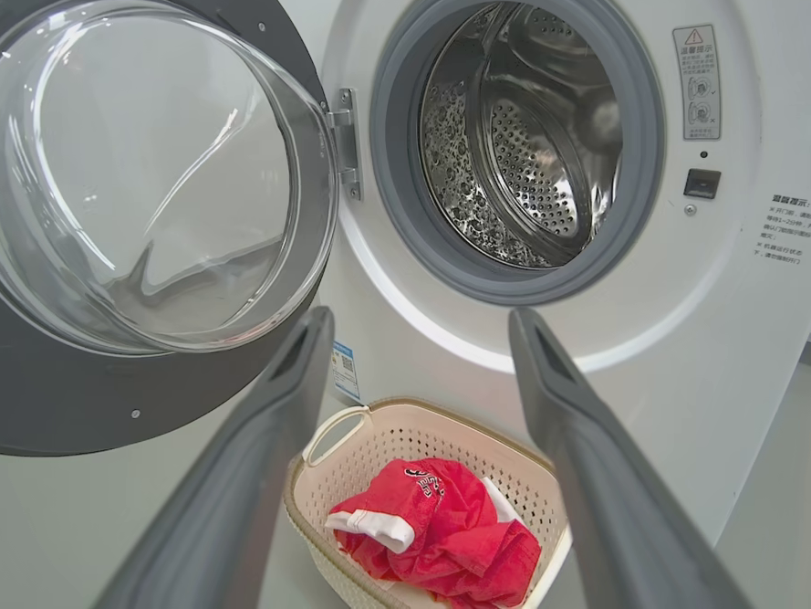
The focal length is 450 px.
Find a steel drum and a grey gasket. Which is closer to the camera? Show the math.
Steel drum: at (522, 153), depth ≈ 48.3 cm
Grey gasket: at (404, 225), depth ≈ 55.5 cm
Comparison: 48.3 < 55.5
Answer: steel drum
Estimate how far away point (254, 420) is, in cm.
8.2
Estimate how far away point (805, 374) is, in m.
0.858
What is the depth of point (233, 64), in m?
0.383
